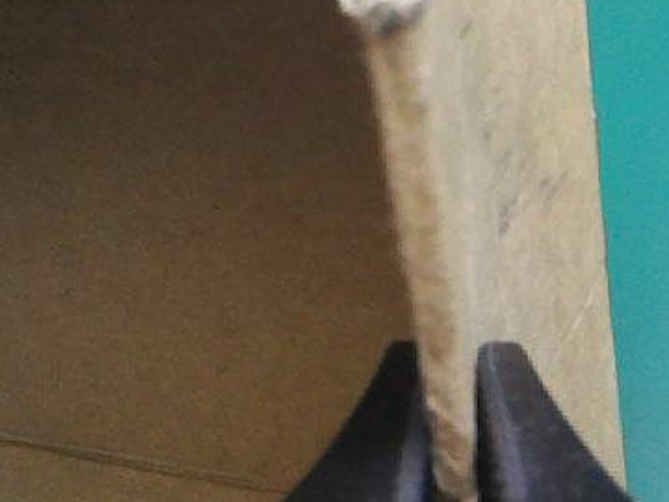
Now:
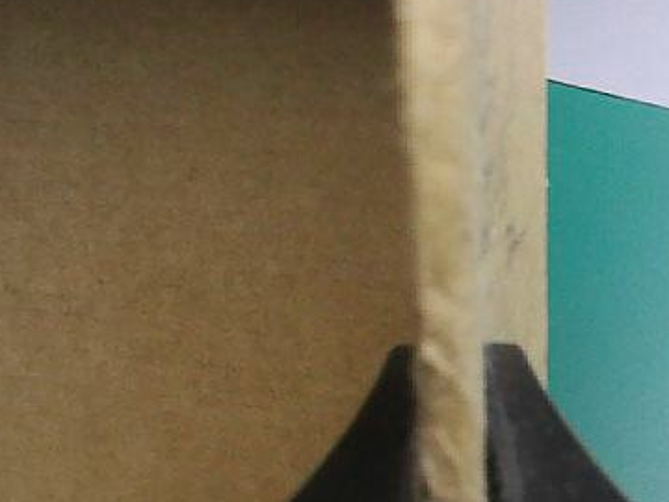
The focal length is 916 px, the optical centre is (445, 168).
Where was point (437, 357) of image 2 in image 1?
moved
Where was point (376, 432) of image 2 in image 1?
on the gripper
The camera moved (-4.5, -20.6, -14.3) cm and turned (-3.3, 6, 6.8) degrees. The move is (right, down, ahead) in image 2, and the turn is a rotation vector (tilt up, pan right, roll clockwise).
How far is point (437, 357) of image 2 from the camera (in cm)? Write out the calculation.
Same point in image 1: it moved, so can't triangulate
Depth ≈ 9.6 cm
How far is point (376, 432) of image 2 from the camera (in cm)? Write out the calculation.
Same point in image 1: it moves with the camera, so can't triangulate
Depth ≈ 9.3 cm
